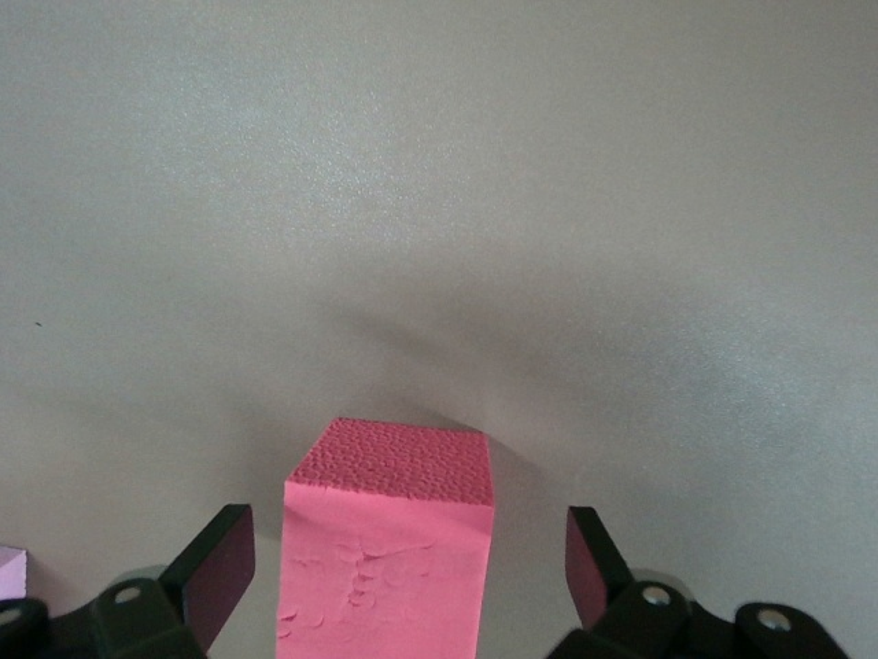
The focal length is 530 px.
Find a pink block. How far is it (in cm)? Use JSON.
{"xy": [388, 501], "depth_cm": 14.9}
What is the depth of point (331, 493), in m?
0.15
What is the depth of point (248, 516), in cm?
14.8
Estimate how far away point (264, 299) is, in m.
0.20
